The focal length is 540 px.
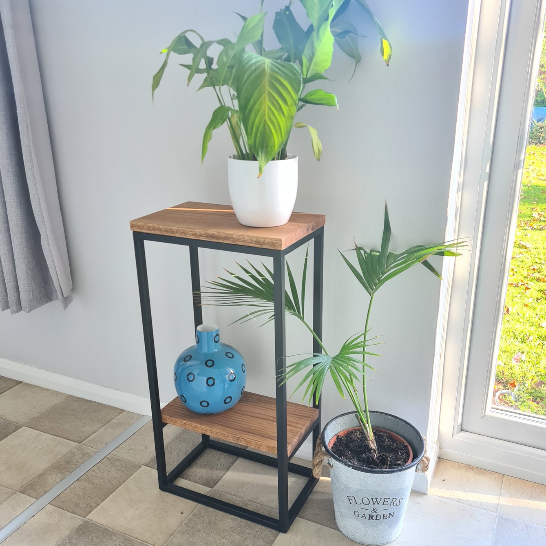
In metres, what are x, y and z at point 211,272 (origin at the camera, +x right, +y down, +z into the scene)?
(-0.20, 0.00, 1.77)

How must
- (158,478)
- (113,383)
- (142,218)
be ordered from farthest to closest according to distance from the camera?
(113,383)
(158,478)
(142,218)

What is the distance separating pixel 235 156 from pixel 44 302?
1125 mm

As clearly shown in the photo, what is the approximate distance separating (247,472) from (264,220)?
0.90 meters

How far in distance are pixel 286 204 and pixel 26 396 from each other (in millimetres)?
1550

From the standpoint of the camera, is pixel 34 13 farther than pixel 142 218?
Yes

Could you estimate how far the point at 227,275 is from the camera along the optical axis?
1747 mm

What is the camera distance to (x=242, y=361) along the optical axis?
1.60 meters

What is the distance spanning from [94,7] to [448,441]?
1.78 m

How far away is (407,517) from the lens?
156 centimetres

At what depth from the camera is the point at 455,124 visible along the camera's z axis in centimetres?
133

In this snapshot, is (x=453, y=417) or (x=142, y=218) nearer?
(x=142, y=218)

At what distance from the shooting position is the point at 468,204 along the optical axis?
4.96 ft

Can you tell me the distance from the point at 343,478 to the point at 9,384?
1591 mm

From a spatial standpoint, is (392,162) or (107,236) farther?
(107,236)

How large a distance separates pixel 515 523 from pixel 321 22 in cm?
142

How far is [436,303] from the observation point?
1492 mm

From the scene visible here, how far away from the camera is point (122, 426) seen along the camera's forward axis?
2.01 metres

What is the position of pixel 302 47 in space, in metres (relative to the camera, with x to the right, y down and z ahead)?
(0.07, -0.50, 1.21)

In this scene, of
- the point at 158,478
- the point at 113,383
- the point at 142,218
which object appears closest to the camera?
the point at 142,218

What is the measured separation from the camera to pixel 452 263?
5.17 feet

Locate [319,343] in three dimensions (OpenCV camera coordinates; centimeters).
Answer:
(13, 20, 151)

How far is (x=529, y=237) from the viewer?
4.99 ft
